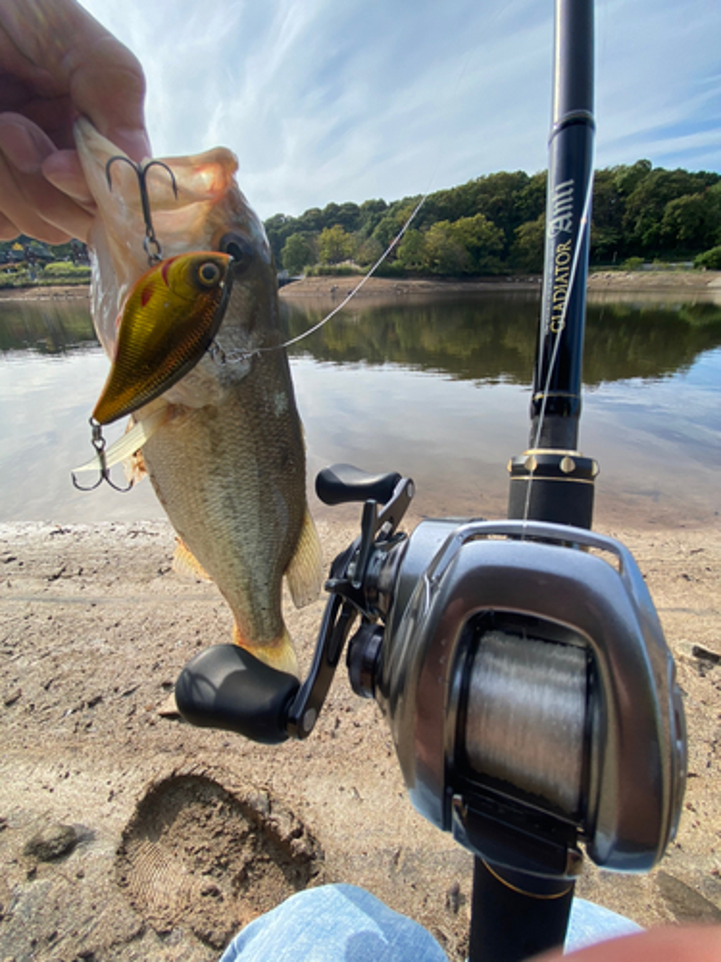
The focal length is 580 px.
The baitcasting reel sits 11.2 cm from the camera.
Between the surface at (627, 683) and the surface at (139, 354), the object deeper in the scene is the surface at (139, 354).
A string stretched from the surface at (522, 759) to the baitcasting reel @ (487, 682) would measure 1.5 cm.
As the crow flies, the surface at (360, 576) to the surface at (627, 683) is 7.7 cm.
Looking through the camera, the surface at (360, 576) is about 15.9 cm away.
